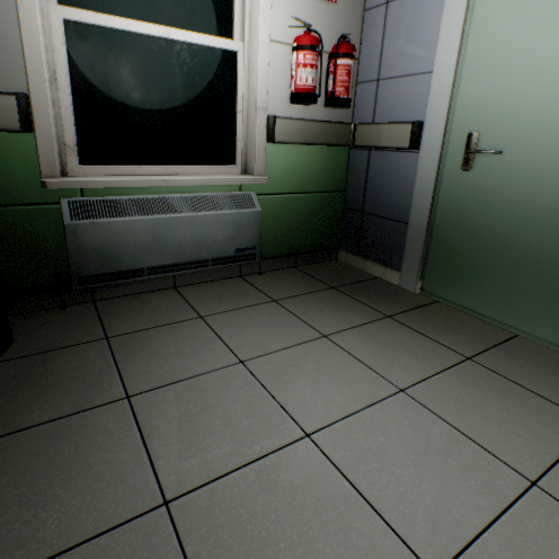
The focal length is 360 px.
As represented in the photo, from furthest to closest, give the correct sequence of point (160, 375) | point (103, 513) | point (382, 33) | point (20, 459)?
point (382, 33), point (160, 375), point (20, 459), point (103, 513)

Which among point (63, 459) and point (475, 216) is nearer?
point (63, 459)

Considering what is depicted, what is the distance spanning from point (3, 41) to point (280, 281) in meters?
2.03

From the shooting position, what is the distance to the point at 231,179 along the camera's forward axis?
2317 mm

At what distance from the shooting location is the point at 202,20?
2.14 meters

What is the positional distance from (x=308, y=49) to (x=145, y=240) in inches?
61.8

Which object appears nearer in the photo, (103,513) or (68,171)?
(103,513)

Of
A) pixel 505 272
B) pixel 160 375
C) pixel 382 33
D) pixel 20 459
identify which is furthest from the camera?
pixel 382 33

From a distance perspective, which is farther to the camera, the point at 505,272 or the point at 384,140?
the point at 384,140

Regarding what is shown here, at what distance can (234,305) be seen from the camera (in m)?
2.24

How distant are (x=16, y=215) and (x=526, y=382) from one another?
261 cm

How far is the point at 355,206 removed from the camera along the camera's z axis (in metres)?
2.97

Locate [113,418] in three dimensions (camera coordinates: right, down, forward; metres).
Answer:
(-0.60, 0.50, 1.33)

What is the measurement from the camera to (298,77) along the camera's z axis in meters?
2.26

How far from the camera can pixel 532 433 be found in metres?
1.40

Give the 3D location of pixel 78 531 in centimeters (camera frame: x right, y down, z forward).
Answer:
(-52, 64, 96)

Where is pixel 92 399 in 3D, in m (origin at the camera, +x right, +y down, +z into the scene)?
(-0.72, 0.46, 1.41)

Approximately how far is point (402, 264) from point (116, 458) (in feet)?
7.06

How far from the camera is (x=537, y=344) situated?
2017 mm

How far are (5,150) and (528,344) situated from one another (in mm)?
2889

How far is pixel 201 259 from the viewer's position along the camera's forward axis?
236 centimetres

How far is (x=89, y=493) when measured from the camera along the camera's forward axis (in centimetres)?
106

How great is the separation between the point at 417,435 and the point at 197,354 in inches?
38.7
